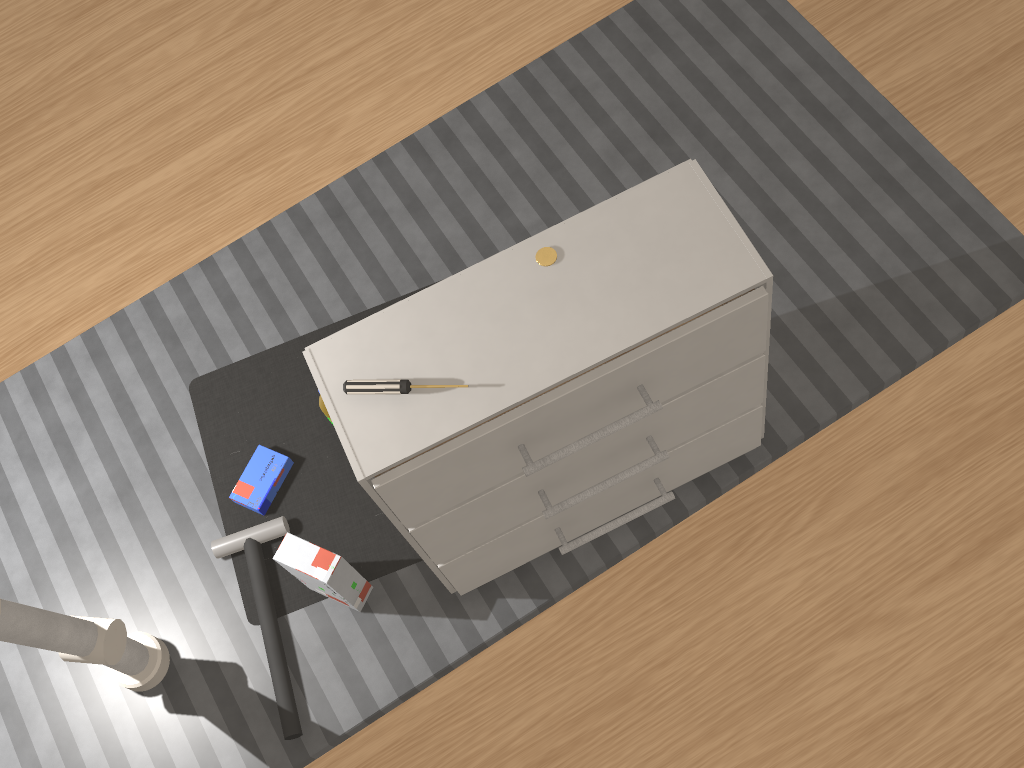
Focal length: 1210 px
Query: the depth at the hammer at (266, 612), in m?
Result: around 1.69 metres
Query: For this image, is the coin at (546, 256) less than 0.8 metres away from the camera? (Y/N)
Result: N
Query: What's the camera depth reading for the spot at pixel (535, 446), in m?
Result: around 1.36 metres
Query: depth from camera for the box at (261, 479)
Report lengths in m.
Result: around 1.77 metres
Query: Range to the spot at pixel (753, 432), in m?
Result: around 1.63 metres
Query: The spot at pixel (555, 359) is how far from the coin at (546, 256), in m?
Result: around 0.13 metres
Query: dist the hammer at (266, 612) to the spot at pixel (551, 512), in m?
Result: around 0.48 metres
